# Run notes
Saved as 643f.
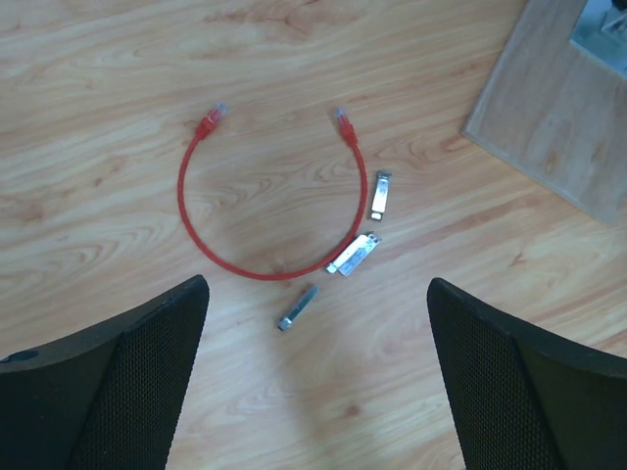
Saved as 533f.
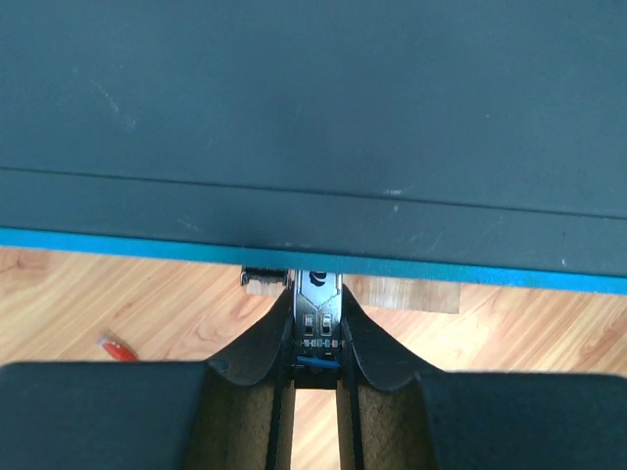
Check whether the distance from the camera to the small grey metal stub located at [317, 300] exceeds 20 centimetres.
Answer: No
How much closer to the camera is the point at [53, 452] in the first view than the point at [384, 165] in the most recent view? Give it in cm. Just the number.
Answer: 3.2
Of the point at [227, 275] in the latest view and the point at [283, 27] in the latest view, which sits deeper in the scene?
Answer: point at [227, 275] in the latest view
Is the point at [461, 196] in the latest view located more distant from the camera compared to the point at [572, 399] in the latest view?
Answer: Yes
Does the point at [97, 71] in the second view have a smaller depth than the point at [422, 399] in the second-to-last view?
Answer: Yes
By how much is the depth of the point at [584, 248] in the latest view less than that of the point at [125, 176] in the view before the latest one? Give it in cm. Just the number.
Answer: 29.3
